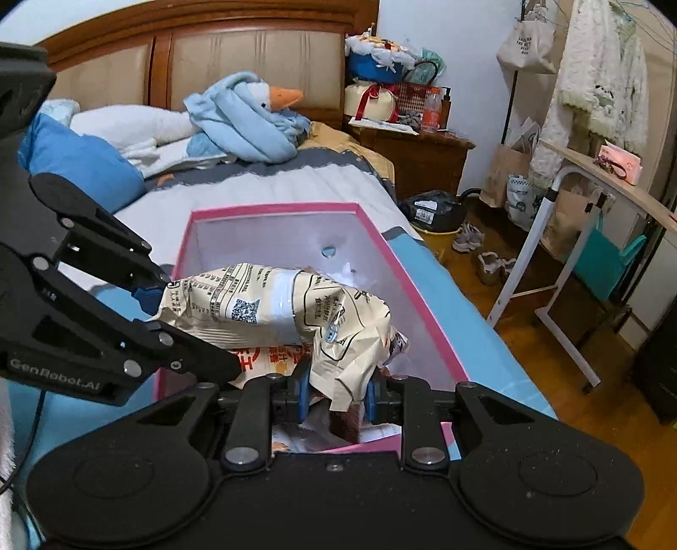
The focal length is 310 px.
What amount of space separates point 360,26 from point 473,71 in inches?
23.90

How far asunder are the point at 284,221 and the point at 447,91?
3.270 ft

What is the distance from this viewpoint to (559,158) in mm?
863

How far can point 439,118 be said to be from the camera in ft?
3.21

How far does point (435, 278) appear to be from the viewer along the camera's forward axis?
45.6cm

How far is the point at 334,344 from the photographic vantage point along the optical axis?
0.12 metres

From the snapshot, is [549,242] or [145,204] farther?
[549,242]

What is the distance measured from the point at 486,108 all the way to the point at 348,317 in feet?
5.48

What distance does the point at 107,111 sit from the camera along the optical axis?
653 millimetres

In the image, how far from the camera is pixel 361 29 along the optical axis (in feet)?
2.98

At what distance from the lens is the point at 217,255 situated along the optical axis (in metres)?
0.38

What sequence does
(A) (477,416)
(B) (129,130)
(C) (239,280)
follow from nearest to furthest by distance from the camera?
(A) (477,416) → (C) (239,280) → (B) (129,130)

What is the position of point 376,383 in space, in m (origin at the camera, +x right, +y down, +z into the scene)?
(0.015, 0.032, 0.108)

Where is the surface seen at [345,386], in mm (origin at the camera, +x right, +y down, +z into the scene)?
(4, 34, 112)

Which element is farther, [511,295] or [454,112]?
[454,112]

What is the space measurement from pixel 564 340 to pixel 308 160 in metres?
1.04

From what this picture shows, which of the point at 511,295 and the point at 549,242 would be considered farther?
the point at 549,242

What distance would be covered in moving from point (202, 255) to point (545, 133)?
118.1 cm

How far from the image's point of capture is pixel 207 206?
593 mm

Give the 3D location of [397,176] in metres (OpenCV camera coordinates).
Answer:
(0.221, -0.407, 1.039)

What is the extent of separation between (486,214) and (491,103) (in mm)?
640

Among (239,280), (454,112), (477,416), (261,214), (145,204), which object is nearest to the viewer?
(477,416)

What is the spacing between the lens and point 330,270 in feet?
1.43
